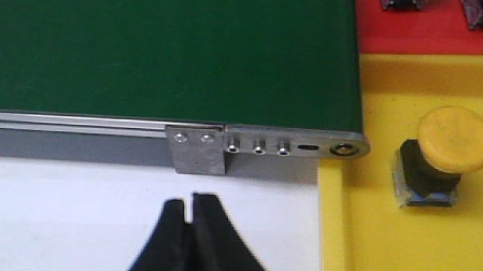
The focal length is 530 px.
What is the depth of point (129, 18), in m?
0.343
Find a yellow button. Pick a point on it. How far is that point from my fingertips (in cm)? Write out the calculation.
Where the fingertips would meet: pixel (200, 239), depth ≈ 11.7 cm
Yellow button: pixel (456, 141), depth ≈ 27.6 cm
Forward = object depth - fingertip depth = 27.6 - 11.7 = 15.9 cm
Right of the fingertips ≈ 13.6 cm
Down from the fingertips ≈ -0.7 cm
Total distance = √(forward² + right² + down²) = √(15.9² + 13.6² + (-0.7)²) = 20.9 cm
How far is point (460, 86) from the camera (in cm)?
36.8
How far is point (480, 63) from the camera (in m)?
0.354
